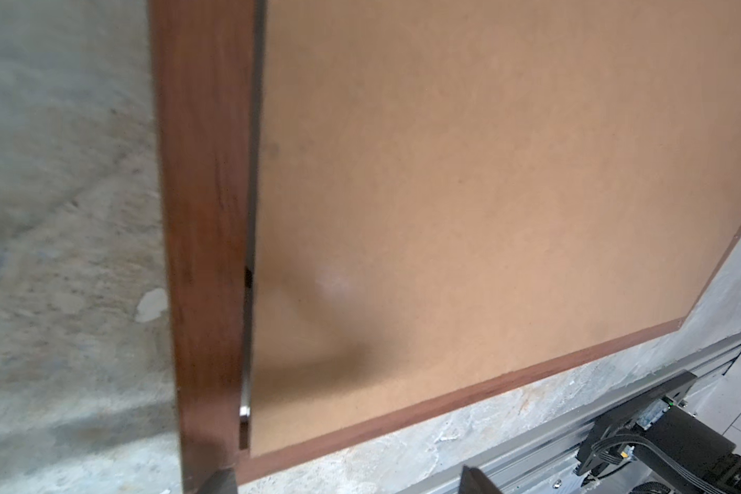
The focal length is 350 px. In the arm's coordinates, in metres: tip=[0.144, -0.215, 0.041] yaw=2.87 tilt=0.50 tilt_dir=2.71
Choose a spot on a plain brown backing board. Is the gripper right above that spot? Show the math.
Plain brown backing board: pixel (224, 26)
Going straight down, the gripper lands at: (302, 401)
Offset right in the image ≈ -0.009 m
Offset up in the image ≈ 0.097 m
Image right, in the arm's axes = (cos(yaw), sin(yaw)) = (cos(2.87), sin(2.87)) = (-0.963, 0.268)
Image up, in the arm's axes = (-sin(yaw), cos(yaw)) = (-0.268, -0.963)
Move = offset right × image right + offset up × image up = -0.009 × (-0.963, 0.268) + 0.097 × (-0.268, -0.963) = (-0.017, -0.096) m
New position = tip + move = (0.144, -0.215) + (-0.017, -0.096) = (0.127, -0.311) m
Length of the move = √((-0.017)² + (-0.096)²) = 0.097 m
Lined up (within 0.02 m)? 0.097 ≥ 0.02, so no
